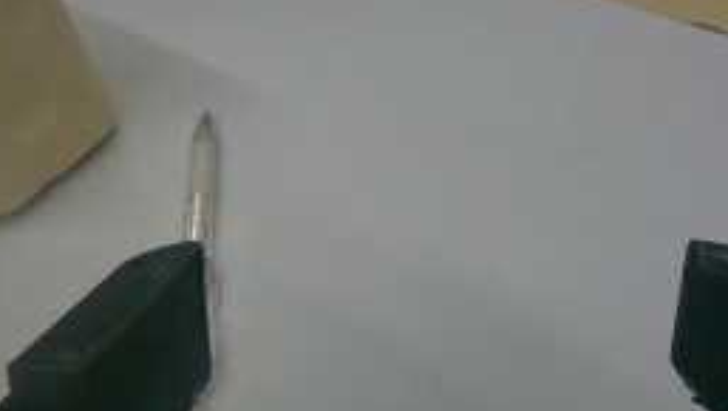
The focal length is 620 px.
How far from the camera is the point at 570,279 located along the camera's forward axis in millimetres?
238

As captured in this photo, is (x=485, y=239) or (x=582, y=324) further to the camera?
(x=485, y=239)

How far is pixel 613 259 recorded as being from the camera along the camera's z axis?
242mm

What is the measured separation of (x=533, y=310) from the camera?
9.07 inches

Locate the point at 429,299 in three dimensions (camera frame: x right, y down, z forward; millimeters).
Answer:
(25, 36, 236)

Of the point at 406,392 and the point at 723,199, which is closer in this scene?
the point at 406,392

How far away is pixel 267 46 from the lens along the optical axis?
1.081ft

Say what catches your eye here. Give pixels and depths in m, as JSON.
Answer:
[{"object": "pen", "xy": [202, 177], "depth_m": 0.266}]

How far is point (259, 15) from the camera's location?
1.134 ft

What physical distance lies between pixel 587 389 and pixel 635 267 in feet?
0.186

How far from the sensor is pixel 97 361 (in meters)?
0.067

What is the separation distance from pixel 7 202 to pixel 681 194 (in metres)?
0.284

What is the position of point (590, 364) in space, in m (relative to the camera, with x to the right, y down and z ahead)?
(0.082, 0.057, 0.217)

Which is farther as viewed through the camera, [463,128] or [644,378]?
[463,128]

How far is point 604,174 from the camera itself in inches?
10.55

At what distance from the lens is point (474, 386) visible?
0.214 meters

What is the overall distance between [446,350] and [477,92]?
136mm

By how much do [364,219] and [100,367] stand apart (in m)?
0.195
